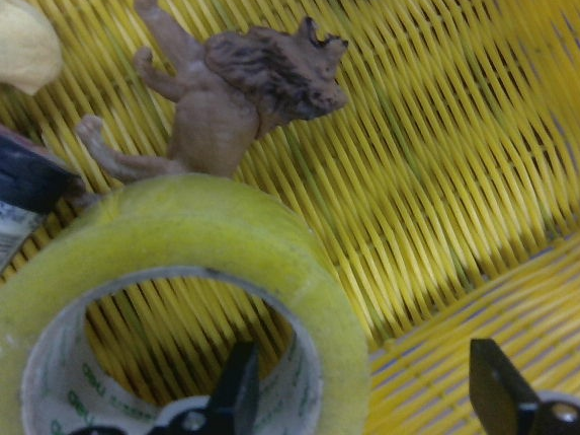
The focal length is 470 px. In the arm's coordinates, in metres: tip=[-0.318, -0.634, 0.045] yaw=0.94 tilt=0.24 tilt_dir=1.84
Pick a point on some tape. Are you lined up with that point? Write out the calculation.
Tape: pixel (230, 232)
Where the gripper would land: (360, 362)
Offset right in the picture ~ -0.042 m
Offset up in the picture ~ 0.045 m
Picture right, in the arm's axes = (cos(yaw), sin(yaw)) = (cos(0.94), sin(0.94)) = (0.590, 0.808)
Picture up, in the arm's axes = (-sin(yaw), cos(yaw)) = (-0.808, 0.590)
Move = offset right * picture right + offset up * picture up = -0.042 * (0.590, 0.808) + 0.045 * (-0.808, 0.590) = (-0.061, -0.007) m
Target = tip + move = (-0.318, -0.634) + (-0.061, -0.007) = (-0.379, -0.641) m
Distance to move = sqrt((-0.061)**2 + (-0.007)**2) = 0.061 m
Lined up (within 0.02 m)? 0.061 >= 0.02, so no
